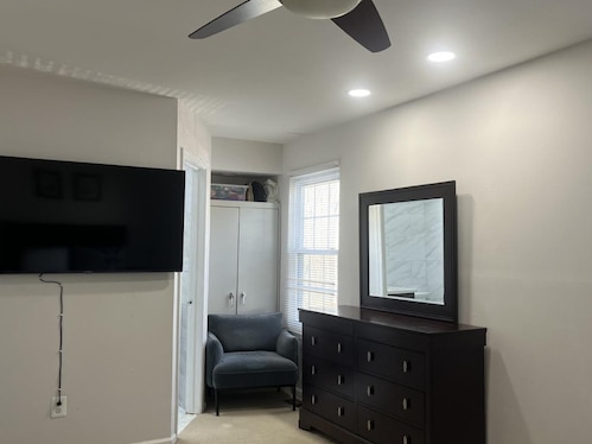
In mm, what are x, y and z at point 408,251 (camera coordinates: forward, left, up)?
(3829, -839, -216)

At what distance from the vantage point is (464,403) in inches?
122

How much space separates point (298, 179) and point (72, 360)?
2.80 m

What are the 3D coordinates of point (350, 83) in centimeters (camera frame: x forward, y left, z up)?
(352, -37, 94)

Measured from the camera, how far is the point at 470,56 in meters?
2.98

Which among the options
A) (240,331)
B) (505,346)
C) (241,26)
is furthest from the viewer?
(240,331)

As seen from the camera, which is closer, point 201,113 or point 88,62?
point 88,62

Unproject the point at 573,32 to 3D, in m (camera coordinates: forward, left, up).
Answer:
(2.63, -1.43, 0.97)

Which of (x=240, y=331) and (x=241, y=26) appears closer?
(x=241, y=26)

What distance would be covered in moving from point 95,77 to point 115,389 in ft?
7.05

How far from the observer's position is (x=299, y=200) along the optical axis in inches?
215

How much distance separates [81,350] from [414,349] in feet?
7.35

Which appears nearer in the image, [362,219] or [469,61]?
[469,61]

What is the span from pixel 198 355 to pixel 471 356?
246 cm

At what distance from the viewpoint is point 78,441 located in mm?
3523

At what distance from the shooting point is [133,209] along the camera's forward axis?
12.0ft

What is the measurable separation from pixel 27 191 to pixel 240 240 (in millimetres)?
2375

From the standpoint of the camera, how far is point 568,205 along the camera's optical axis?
281cm

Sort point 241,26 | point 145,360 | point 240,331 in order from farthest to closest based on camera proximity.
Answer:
point 240,331 → point 145,360 → point 241,26

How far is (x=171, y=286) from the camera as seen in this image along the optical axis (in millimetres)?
3854

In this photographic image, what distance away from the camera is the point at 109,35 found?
9.01 ft

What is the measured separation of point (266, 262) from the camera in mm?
5529

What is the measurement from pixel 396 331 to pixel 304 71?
175 cm
